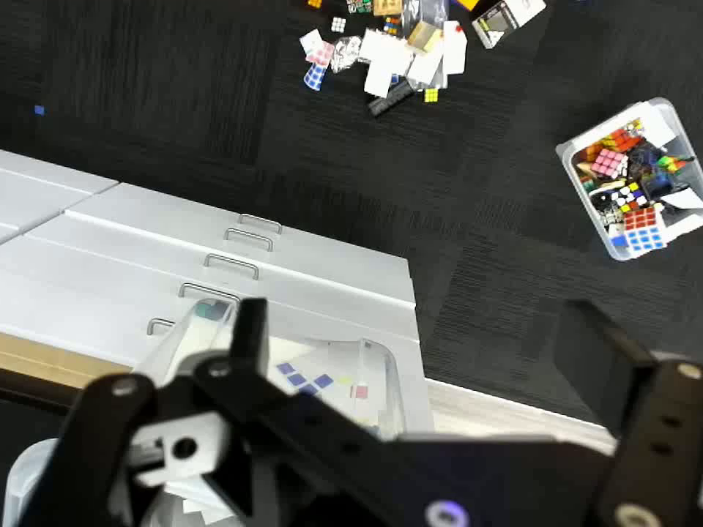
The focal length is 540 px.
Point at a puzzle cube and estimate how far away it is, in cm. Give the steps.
Position in the image: (644, 228)
Endpoints: (640, 209), (649, 250)
Apparent size = √((649 - 640)² + (250 - 209)²) = 42 px
True size ≈ 9.8 cm
Distance from the camera = focal length × true size / apparent size = 540 × 9.8 / 42 = 126.0 cm
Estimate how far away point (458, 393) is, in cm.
163.0
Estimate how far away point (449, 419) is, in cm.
166.9
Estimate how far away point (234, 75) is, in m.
1.378
